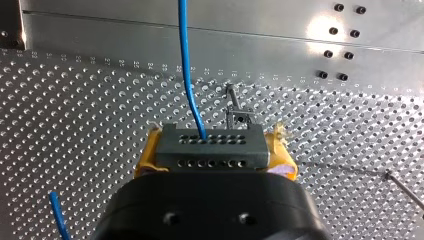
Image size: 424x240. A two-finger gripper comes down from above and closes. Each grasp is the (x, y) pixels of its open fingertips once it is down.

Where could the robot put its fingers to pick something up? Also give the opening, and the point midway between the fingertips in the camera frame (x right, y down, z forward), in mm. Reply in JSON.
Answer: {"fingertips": [[218, 115], [256, 104]], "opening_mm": 54, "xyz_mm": [36, -18, 406]}

